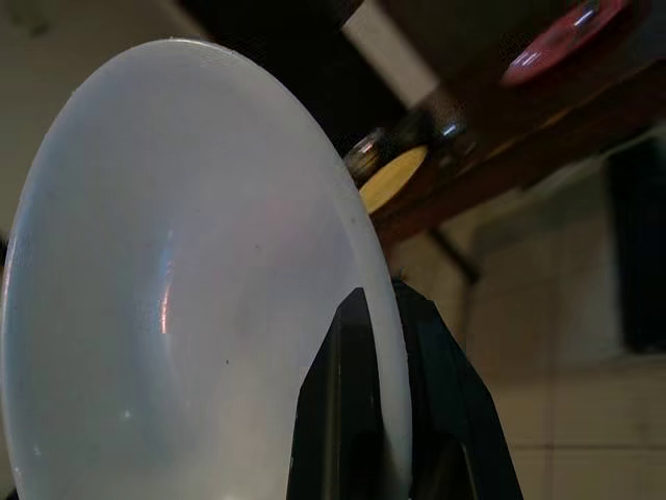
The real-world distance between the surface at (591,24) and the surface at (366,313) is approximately 0.75 m.
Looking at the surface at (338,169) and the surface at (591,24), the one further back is the surface at (591,24).
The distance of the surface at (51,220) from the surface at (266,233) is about 0.07 m.
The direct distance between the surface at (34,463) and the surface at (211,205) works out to 0.10 m.
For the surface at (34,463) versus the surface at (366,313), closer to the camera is the surface at (366,313).
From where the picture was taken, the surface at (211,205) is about 0.14 m away.
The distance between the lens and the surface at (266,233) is 0.13 m.
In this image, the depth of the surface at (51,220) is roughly 0.14 m.
